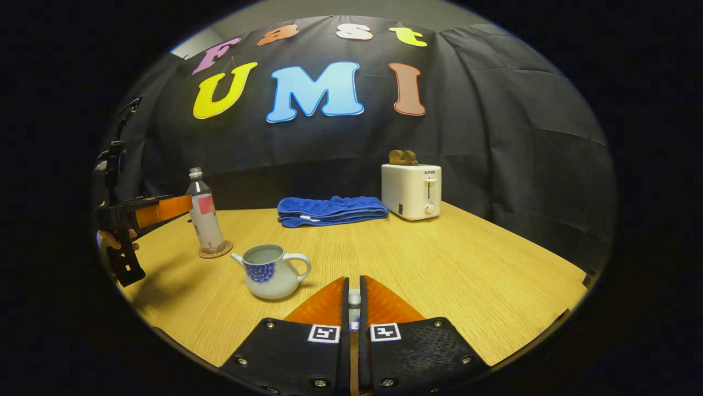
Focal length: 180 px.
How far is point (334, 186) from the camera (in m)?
0.672
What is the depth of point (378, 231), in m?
0.418
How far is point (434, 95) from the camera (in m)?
0.614
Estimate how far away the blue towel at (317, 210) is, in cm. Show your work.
Physical size: about 33.5 cm
Edges: (278, 212), (388, 209)
Size in pixels = sqrt((388 - 278)^2 + (212 - 209)^2) = 110 px
Depth = focal length * physical size / size in pixels = 180 * 33.5 / 110 = 54.8 cm
